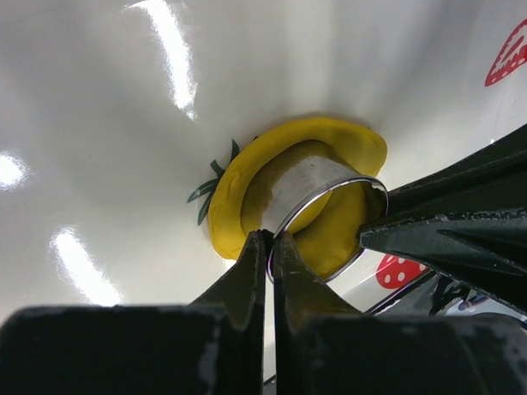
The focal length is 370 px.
The Euclidean distance from the gripper fingertips to the dough at 244,181 is 25 mm.
